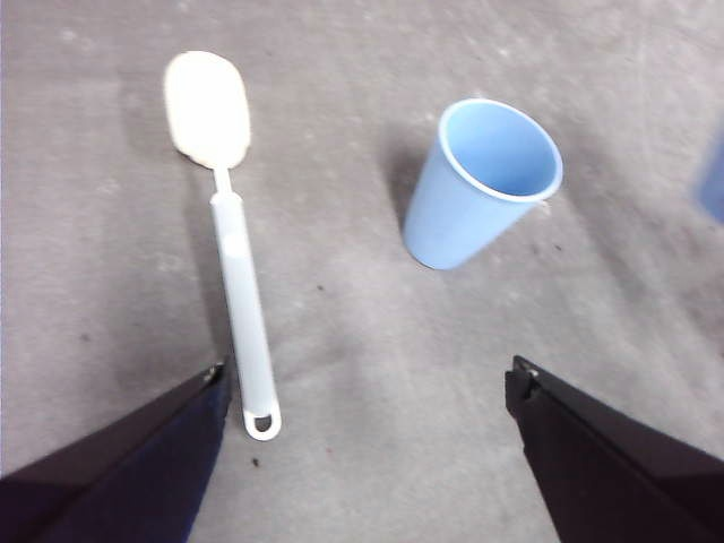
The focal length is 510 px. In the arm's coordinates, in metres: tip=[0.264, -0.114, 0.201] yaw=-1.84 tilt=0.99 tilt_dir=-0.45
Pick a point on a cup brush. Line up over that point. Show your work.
Cup brush: pixel (232, 260)
Where the gripper would land: (278, 510)
Error right in the picture ~ -0.048 m
Error up in the picture ~ 0.142 m
Picture right, in the arm's axes = (cos(yaw), sin(yaw)) = (cos(-1.84), sin(-1.84)) = (-0.266, -0.964)
Picture up, in the arm's axes = (-sin(yaw), cos(yaw)) = (0.964, -0.266)
Move = error right * picture right + error up * picture up = -0.048 * (-0.266, -0.964) + 0.142 * (0.964, -0.266) = (0.150, 0.009) m
New position = tip + move = (0.264, -0.114) + (0.150, 0.009) = (0.414, -0.105) m
Length of the move = sqrt(0.150**2 + 0.009**2) = 0.150 m
Lined up before moving (within 0.02 m)? 0.150 >= 0.02, so no
